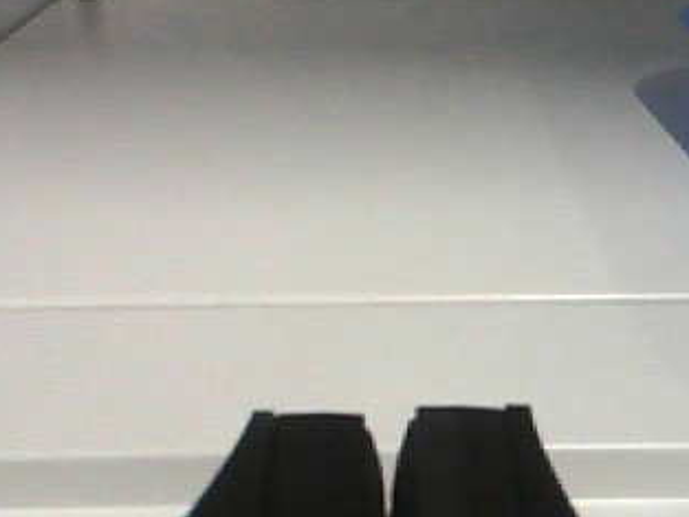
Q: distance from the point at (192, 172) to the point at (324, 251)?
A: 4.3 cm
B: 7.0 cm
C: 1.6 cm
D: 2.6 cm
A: B
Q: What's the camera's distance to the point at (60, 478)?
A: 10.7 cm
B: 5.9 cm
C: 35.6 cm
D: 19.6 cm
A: D
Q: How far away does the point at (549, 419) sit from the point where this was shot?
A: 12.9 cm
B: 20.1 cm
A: B
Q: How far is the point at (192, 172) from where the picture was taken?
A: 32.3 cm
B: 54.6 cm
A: A
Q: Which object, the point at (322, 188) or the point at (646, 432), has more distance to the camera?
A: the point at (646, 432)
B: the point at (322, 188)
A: B
